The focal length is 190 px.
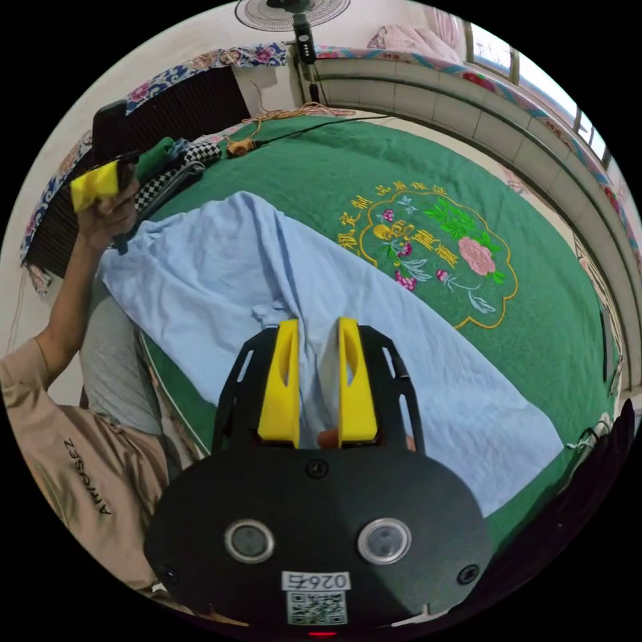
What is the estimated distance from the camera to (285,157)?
40.7cm

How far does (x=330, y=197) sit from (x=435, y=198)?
0.217 meters

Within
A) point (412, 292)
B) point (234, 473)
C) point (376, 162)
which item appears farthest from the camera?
point (376, 162)

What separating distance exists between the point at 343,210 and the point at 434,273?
0.194 meters

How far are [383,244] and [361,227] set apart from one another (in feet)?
0.167

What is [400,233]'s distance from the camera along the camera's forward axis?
0.909ft

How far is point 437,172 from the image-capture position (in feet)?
1.022

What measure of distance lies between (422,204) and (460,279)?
175 mm

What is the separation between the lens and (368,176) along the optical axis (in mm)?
334

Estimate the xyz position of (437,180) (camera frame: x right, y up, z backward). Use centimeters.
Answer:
(26.4, 33.2, -30.5)

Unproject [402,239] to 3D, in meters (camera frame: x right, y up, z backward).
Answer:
(0.130, 0.141, -0.272)

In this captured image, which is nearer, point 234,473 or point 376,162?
point 234,473

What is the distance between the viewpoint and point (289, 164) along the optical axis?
1.272 feet

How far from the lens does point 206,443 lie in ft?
0.665

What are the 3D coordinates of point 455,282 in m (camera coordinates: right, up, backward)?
(0.201, 0.066, -0.238)

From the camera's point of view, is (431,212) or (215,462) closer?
(215,462)

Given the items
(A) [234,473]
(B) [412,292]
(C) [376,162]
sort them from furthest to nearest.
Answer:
(C) [376,162]
(B) [412,292]
(A) [234,473]

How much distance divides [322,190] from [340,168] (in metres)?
0.105

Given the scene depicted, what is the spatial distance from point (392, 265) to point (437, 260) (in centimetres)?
7.7

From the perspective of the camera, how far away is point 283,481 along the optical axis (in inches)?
1.65

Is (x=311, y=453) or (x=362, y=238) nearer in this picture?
(x=311, y=453)

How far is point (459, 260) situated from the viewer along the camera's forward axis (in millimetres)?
246

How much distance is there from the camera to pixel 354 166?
35.2cm
